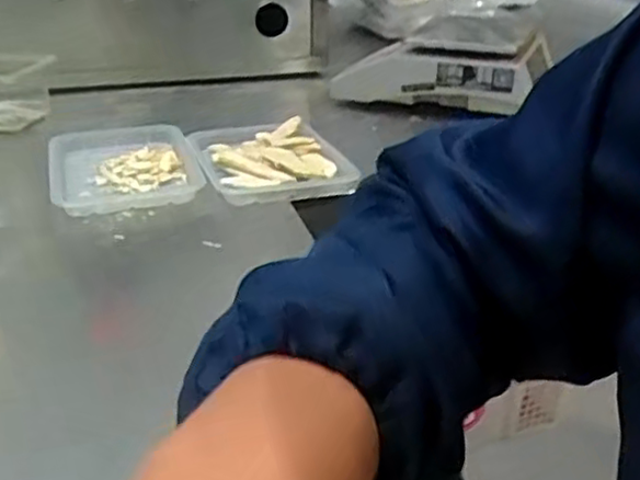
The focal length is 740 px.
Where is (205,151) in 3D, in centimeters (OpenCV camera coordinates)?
(-11.7, -9.0, 75.2)

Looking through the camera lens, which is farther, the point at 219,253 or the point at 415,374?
the point at 219,253

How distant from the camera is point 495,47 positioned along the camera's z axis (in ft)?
2.84

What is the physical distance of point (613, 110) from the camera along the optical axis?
10.18 inches

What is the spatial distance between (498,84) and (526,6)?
2.484 feet

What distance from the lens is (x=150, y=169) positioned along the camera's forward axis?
720mm

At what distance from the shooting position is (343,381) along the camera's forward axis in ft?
0.76

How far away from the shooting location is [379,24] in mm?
1225

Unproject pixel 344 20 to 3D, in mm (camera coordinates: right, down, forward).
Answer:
(42, -378, 1278)

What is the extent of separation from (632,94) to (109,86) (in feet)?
2.80

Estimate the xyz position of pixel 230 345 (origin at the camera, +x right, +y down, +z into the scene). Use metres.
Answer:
(-0.031, 0.036, 0.251)

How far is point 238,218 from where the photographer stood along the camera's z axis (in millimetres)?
640

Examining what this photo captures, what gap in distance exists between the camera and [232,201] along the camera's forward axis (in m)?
0.66

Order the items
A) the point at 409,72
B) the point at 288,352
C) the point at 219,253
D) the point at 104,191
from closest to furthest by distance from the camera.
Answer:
the point at 288,352 → the point at 219,253 → the point at 104,191 → the point at 409,72

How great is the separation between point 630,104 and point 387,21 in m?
1.02

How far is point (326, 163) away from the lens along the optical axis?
0.71 m

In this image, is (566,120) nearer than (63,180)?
Yes

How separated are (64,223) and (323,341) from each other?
46.9 centimetres

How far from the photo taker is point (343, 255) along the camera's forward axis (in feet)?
0.92

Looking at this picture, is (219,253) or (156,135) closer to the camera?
(219,253)

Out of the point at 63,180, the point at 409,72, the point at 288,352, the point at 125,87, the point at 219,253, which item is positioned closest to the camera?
the point at 288,352

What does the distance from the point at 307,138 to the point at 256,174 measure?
0.369ft

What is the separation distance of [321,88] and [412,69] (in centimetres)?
18.1
